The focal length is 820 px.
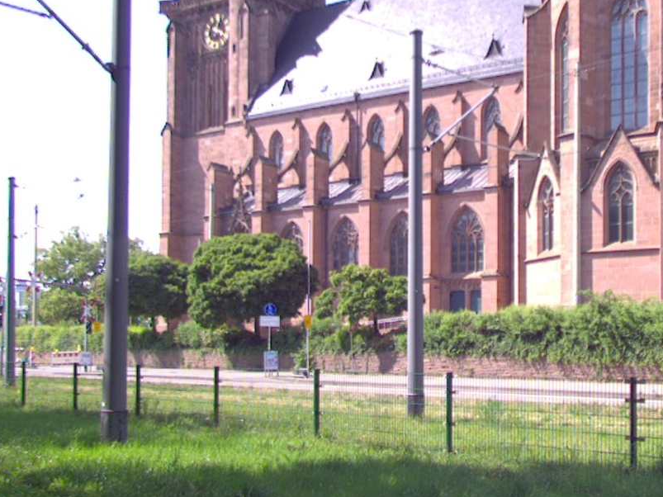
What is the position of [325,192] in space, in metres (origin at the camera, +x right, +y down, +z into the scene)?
(-0.26, -4.06, 63.82)

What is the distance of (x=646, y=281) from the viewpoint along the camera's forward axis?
3747cm

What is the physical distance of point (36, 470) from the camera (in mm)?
9528

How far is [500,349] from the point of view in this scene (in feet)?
118

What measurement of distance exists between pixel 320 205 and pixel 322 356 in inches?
815

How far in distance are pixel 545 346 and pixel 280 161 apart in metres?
41.4

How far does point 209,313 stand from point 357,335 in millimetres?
9159

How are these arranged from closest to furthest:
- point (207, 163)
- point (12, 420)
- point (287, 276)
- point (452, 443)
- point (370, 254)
1. point (452, 443)
2. point (12, 420)
3. point (287, 276)
4. point (370, 254)
5. point (207, 163)

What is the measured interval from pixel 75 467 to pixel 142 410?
21.6ft

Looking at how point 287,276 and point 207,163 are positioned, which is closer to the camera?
point 287,276

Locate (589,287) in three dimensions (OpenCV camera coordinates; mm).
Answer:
(12609, 1797, 39060)

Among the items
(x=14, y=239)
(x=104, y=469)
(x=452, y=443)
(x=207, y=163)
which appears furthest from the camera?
(x=207, y=163)

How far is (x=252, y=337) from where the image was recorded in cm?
5248

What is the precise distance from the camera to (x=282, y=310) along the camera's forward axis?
1870 inches

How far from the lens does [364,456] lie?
10284 millimetres

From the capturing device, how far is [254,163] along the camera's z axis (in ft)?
239

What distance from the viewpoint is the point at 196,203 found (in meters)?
78.6

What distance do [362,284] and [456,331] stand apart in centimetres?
674

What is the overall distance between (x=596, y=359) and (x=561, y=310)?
295cm

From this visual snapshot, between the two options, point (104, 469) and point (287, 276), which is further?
point (287, 276)

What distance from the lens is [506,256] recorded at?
176 feet

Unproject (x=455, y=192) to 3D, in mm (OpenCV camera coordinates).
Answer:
(8538, -3695, 56102)

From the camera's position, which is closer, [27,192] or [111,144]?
[111,144]
